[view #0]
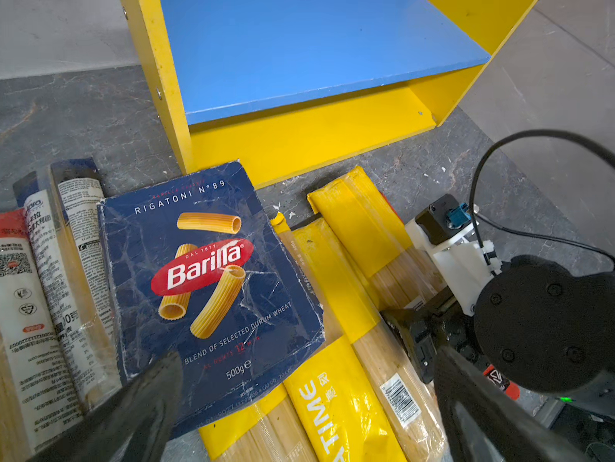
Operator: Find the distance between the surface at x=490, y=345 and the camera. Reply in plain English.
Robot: The camera is 14.5 cm from the surface at x=490, y=345.
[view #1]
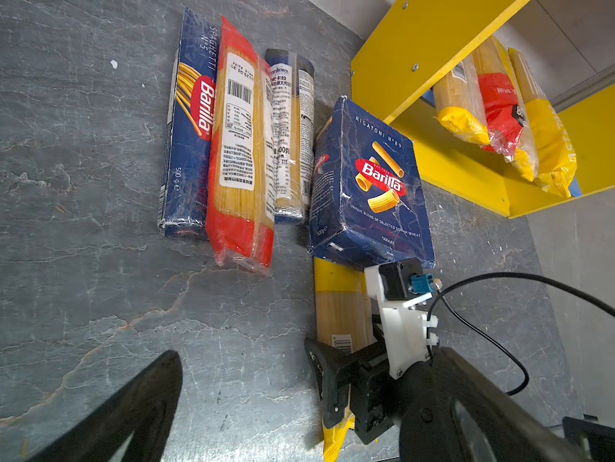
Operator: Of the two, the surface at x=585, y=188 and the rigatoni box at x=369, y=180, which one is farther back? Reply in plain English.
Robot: My answer is the surface at x=585, y=188.
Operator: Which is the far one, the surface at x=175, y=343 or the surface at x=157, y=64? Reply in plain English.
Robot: The farther one is the surface at x=157, y=64.
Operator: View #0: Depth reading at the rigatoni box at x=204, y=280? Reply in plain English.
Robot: The depth is 22.6 cm.
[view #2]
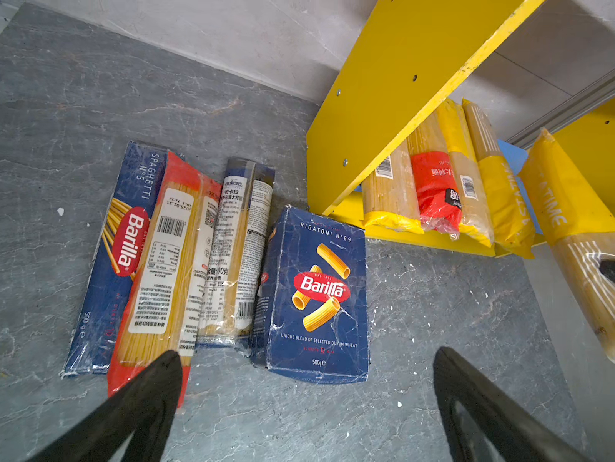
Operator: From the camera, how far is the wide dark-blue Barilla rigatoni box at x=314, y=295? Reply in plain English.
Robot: Around 32.9 cm.
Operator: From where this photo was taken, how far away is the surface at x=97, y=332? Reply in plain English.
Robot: Somewhere near 27.2 cm.
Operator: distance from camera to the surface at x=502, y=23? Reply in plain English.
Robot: Estimated at 17.5 cm.
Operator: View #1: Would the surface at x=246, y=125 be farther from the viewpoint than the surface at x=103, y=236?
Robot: yes
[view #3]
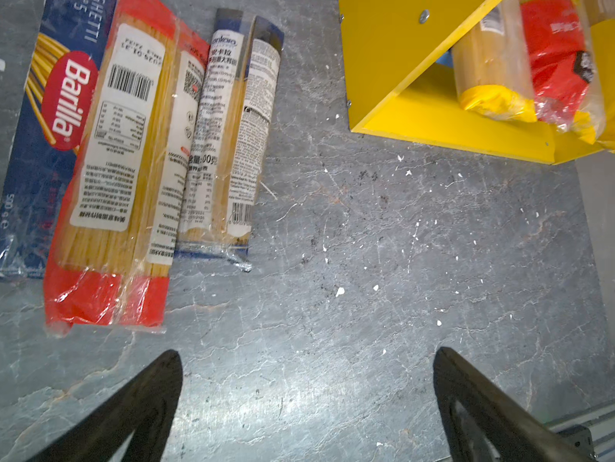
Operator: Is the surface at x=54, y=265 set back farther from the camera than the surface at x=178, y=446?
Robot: no
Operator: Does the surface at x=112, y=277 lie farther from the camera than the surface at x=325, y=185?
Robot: no
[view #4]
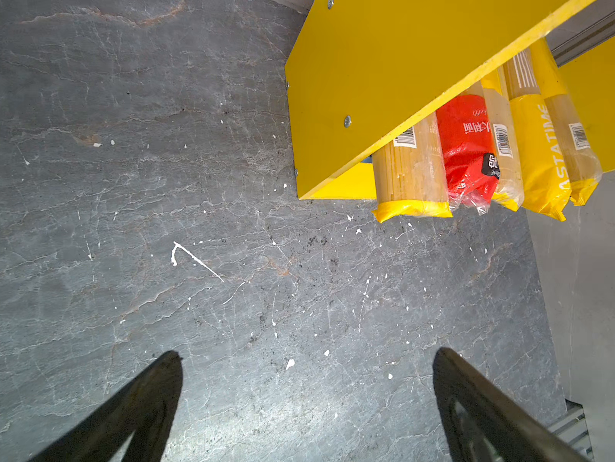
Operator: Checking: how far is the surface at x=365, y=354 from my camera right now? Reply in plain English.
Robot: 37.7 cm or so.
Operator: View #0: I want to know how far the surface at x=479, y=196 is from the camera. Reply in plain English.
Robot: Estimated at 47.4 cm.
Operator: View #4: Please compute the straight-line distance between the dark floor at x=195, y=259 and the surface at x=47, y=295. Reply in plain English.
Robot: Just about 12.9 cm.
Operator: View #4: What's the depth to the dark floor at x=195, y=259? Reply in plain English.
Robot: I'd estimate 30.2 cm.
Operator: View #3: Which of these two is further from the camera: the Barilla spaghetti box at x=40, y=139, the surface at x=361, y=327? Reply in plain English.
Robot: It's the surface at x=361, y=327.
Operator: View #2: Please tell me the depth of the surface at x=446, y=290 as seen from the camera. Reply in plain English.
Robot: Somewhere near 53.5 cm.
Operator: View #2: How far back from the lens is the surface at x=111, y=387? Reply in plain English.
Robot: It's 25.2 cm away.
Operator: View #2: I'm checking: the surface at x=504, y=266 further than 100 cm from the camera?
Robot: no
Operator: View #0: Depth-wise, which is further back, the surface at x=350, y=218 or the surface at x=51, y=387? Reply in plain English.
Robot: I'd go with the surface at x=350, y=218.
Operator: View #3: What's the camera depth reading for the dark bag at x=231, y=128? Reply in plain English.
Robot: Roughly 25.4 cm from the viewpoint.
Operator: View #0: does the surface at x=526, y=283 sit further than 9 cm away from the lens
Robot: yes
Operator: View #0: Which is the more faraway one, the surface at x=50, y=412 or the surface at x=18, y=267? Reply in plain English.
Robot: The surface at x=18, y=267 is farther.
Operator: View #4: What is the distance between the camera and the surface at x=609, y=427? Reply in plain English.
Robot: Maybe 55.1 cm.
